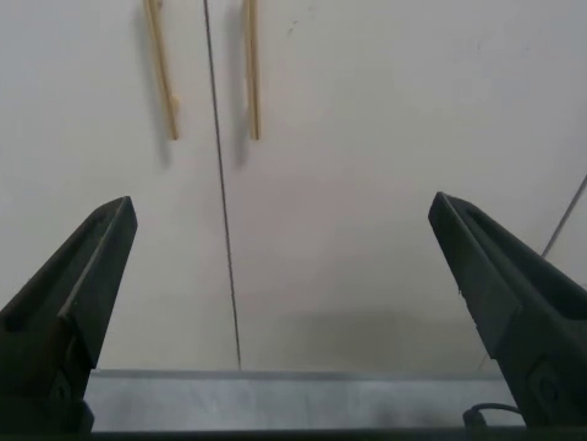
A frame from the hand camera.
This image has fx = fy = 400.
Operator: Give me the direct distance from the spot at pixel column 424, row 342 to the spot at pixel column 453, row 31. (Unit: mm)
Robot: roughly 490 mm
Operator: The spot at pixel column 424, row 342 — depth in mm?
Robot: roughly 679 mm
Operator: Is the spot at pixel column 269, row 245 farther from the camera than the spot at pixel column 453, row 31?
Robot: yes
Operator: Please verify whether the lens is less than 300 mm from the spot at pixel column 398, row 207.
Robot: no
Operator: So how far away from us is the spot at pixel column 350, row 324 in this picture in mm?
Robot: roughly 634 mm
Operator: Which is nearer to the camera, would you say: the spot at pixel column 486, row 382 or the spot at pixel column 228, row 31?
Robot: the spot at pixel column 228, row 31
